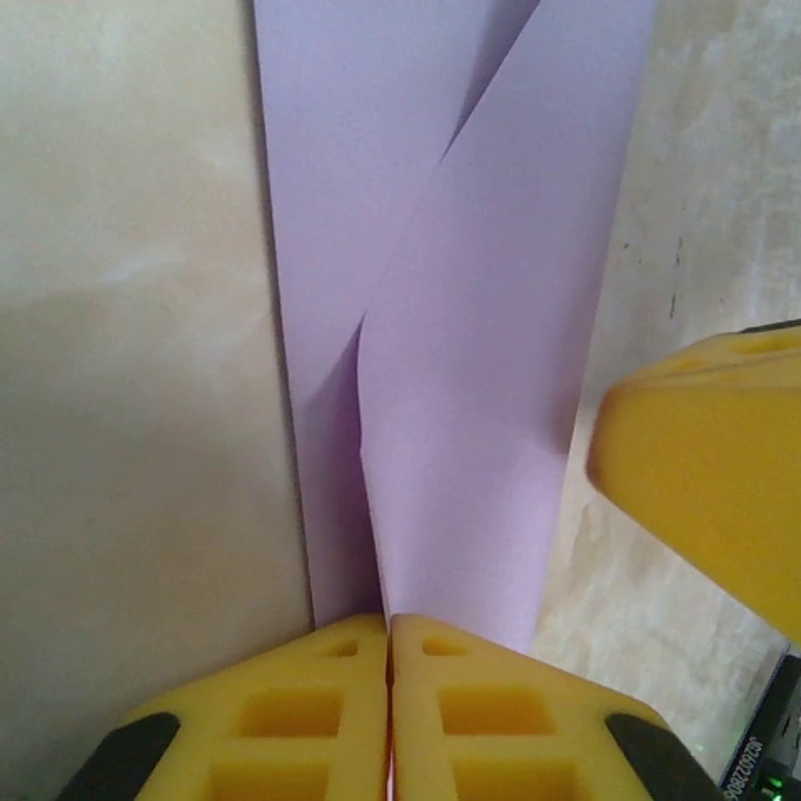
Query: Based on this wrist cam shot, is the paper at pixel (471, 351) left of where the TCP is now?
Result: no
Query: Ignoring left-right and up-down, how far ahead of the fingers along the gripper's axis is the paper at pixel (471, 351)? Answer in cm. Tell me briefly.
Result: The paper at pixel (471, 351) is 2.3 cm ahead.
